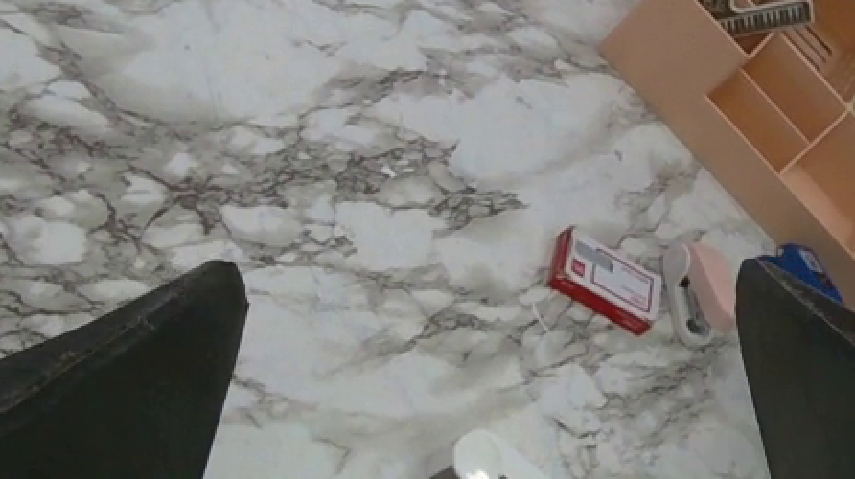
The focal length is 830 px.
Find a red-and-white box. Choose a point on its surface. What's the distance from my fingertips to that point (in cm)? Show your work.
Where the fingertips would meet: at (486, 280), depth ≈ 14.9 cm
Red-and-white box: at (595, 274), depth ≈ 49.3 cm
Forward = object depth − fingertip depth = 49.3 − 14.9 = 34.4 cm
Right of the fingertips ≈ 4.7 cm
Down from the fingertips ≈ 4.1 cm
Distance = √(forward² + right² + down²) = √(34.4² + 4.7² + 4.1²) = 35.0 cm
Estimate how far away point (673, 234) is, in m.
0.574
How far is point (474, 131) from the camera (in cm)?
52.3
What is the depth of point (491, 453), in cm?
38.2
